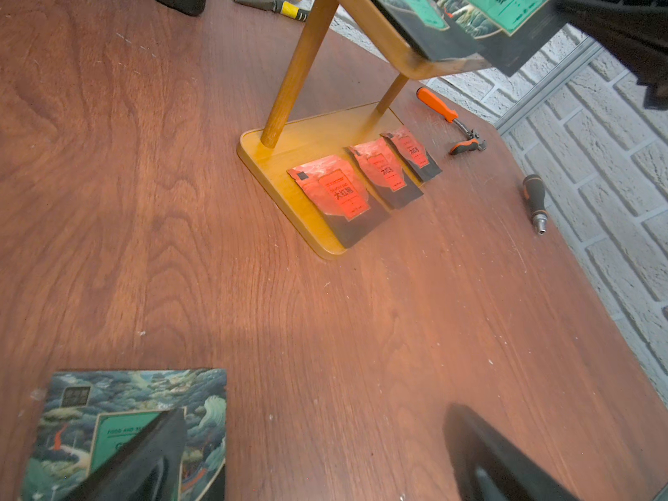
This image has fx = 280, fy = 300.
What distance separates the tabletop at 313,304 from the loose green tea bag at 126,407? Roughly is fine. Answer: It comes to 13 centimeters.
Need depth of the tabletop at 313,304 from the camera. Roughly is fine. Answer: I'd estimate 22 centimeters.
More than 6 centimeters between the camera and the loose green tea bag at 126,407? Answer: Yes
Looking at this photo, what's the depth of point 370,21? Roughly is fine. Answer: I'd estimate 15 centimeters.
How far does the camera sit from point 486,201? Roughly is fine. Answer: About 50 centimeters.
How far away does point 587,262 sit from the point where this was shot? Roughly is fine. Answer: 64 centimeters from the camera.
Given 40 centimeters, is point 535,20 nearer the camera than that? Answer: Yes
